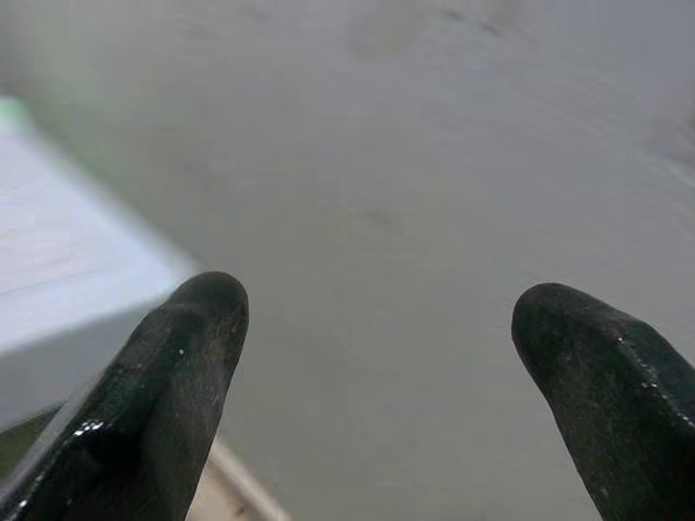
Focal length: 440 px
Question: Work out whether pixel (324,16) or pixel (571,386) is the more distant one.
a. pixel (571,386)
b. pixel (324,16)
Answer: b

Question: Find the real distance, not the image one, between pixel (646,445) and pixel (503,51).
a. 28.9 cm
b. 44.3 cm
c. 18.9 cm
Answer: a

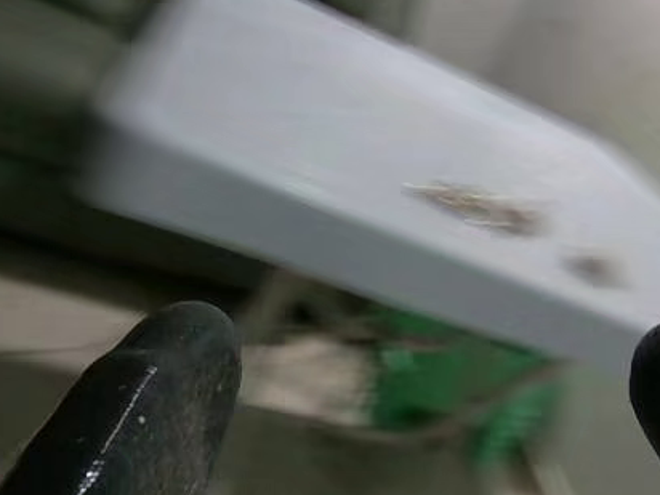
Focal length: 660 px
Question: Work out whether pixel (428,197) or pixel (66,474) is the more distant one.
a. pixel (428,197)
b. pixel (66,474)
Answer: a

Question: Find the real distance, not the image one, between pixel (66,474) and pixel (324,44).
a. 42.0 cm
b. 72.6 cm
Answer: b

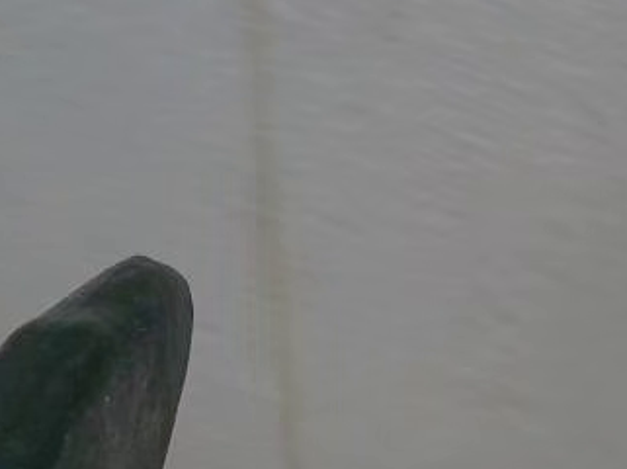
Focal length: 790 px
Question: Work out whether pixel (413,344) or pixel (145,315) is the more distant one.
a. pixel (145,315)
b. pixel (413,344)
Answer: b

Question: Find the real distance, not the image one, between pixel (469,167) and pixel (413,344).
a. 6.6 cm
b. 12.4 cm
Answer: a

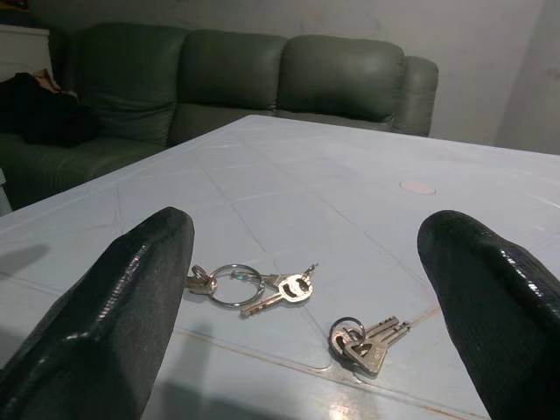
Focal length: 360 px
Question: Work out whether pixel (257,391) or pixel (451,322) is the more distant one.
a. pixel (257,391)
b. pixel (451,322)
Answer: a

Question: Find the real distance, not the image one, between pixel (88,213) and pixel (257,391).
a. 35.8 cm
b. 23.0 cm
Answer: b

